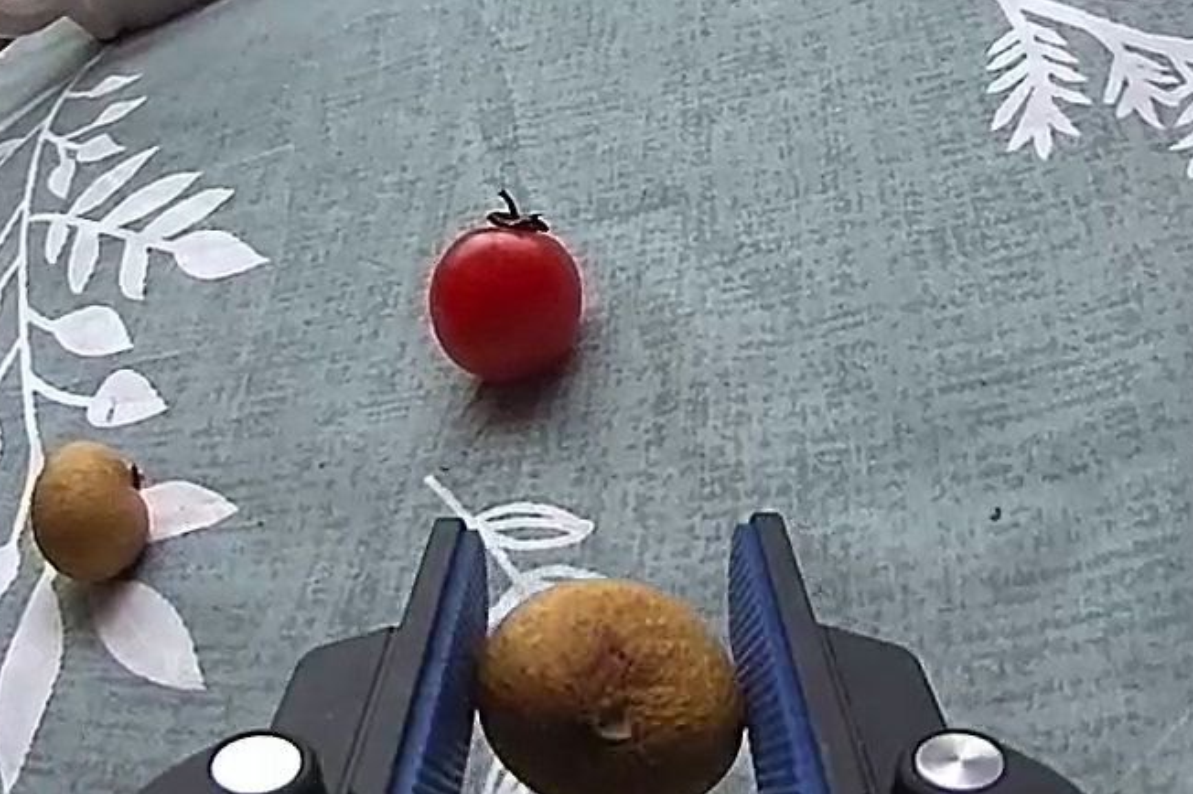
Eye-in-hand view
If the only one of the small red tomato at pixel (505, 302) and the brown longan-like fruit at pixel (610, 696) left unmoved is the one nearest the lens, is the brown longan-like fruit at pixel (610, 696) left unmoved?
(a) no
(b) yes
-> b
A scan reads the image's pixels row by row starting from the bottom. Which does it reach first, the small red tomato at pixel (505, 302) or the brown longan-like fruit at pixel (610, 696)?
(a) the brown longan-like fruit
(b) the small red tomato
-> a
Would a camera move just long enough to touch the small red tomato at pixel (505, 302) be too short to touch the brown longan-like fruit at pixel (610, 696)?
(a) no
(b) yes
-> a
